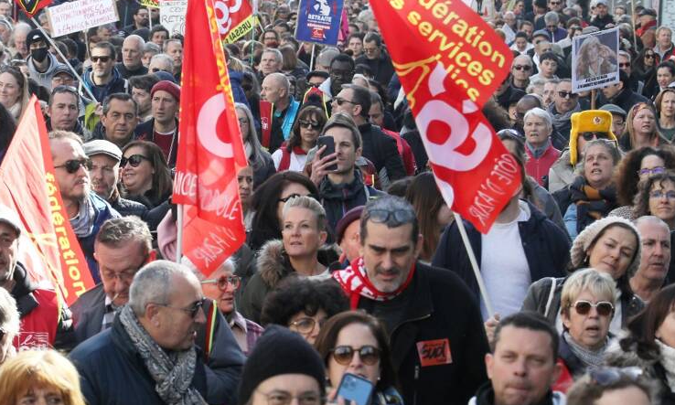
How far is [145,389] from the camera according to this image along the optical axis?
621cm

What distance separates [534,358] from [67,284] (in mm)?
3344

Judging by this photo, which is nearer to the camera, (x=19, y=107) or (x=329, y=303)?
(x=329, y=303)

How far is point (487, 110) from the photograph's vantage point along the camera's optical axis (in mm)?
11744

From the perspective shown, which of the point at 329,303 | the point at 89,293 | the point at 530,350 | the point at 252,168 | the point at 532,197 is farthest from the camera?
the point at 252,168

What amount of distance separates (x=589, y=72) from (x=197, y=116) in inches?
283

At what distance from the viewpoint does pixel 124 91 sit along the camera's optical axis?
49.0ft

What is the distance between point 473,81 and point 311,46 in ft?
47.8

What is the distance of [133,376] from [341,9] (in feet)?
47.0

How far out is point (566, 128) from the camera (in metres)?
15.9

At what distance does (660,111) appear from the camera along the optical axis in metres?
14.5

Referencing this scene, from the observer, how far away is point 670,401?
21.0 feet

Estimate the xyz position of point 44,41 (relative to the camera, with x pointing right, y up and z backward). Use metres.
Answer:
(-2.55, 1.40, -17.81)

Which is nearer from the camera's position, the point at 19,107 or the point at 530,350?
the point at 530,350

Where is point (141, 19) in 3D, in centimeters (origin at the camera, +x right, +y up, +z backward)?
(-252, 235, -2636)

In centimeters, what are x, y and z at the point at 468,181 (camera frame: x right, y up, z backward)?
(55, 9, -856)

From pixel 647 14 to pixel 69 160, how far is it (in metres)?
20.3

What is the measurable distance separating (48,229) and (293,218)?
1.17 meters

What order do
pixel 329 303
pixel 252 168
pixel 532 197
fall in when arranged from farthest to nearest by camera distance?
pixel 252 168
pixel 532 197
pixel 329 303

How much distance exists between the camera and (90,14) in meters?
17.2

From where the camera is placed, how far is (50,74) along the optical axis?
1712 centimetres

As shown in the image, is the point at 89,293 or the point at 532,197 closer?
the point at 89,293

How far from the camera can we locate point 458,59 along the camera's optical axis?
8.90 meters
